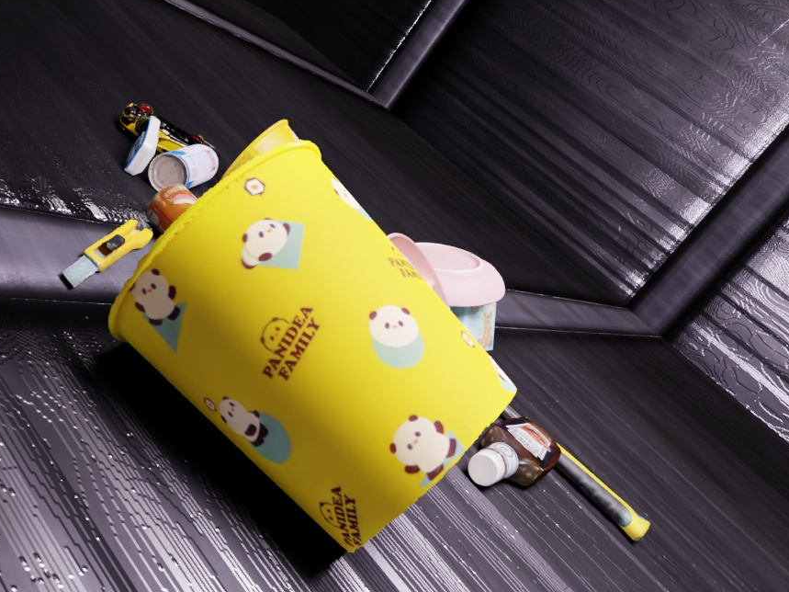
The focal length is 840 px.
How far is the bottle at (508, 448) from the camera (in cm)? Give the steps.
Endpoints: (471, 456), (561, 456)
Real size ≈ 10.5 cm
Size in the image = 561 - 471 = 90 px
Distance from the camera = focal length · real size / size in the image = 840 · 10.5 / 90 = 98.0 cm
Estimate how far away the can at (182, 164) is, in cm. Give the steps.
Endpoints: (148, 178), (218, 158)
Real size ≈ 9.6 cm
Size in the image = √((218 - 148)² + (178 - 158)²) = 73 px
Distance from the camera = focal length · real size / size in the image = 840 · 9.6 / 73 = 110.5 cm
